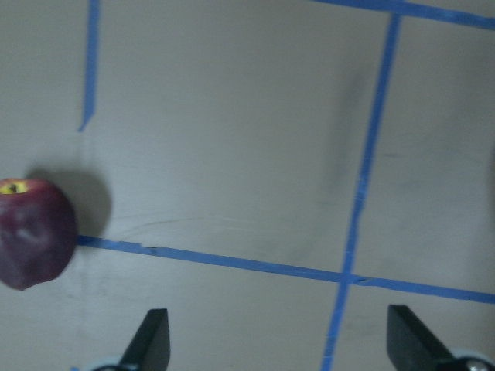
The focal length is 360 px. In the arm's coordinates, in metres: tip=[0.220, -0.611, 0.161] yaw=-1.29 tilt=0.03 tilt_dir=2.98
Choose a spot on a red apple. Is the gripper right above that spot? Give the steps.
Red apple: pixel (39, 224)
Going straight down, the gripper lands at: (264, 224)
Offset right in the picture ≈ -0.174 m
Offset up in the picture ≈ 0.017 m
Picture right, in the arm's axes = (cos(yaw), sin(yaw)) = (cos(-1.29), sin(-1.29)) = (0.277, -0.961)
Picture up, in the arm's axes = (-sin(yaw), cos(yaw)) = (0.961, 0.277)
Move = offset right * picture right + offset up * picture up = -0.174 * (0.277, -0.961) + 0.017 * (0.961, 0.277) = (-0.032, 0.172) m
Target = tip + move = (0.220, -0.611) + (-0.032, 0.172) = (0.188, -0.439) m
Distance to move = sqrt((-0.032)^2 + 0.172^2) = 0.175 m
Lined up (within 0.02 m)? 0.175 >= 0.02, so no
